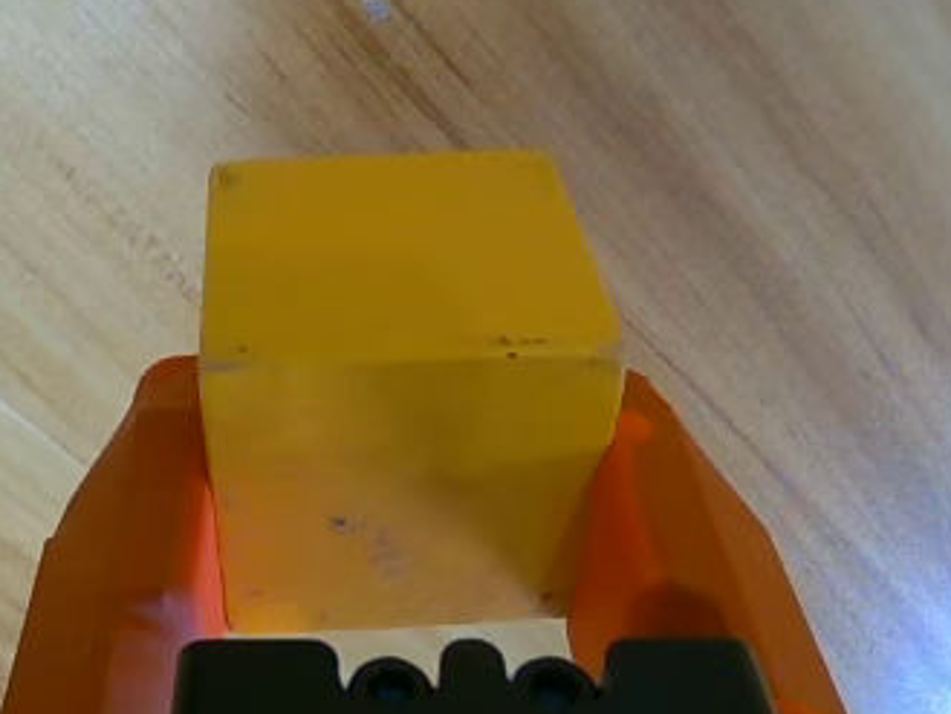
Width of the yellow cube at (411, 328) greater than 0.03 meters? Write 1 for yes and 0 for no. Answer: 1
